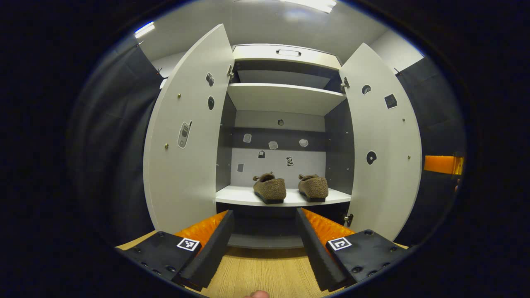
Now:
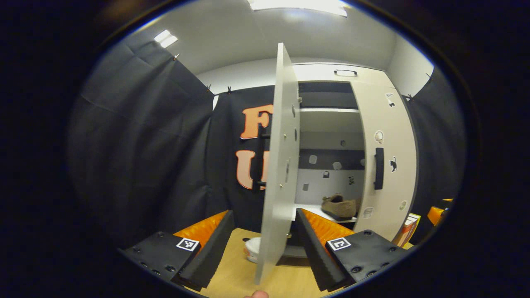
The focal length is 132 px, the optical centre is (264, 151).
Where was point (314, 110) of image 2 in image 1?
[247, 84]
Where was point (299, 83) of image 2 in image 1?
[237, 61]
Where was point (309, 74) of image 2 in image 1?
[250, 53]
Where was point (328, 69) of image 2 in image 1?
[271, 49]
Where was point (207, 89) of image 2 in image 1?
[157, 72]
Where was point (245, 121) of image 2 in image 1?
hidden
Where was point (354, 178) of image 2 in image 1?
[292, 159]
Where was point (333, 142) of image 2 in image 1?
[270, 121]
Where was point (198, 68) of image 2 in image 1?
[158, 51]
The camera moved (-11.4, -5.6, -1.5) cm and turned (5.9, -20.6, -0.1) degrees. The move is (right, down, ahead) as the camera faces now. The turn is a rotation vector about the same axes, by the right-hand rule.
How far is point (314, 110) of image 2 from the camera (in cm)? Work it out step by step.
Match in image 1: (247, 84)
Lens distortion: too large to triangulate
Depth ≈ 49.3 cm
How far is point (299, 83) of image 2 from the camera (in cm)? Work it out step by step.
Match in image 1: (237, 61)
Lens distortion: too large to triangulate
Depth ≈ 54.0 cm
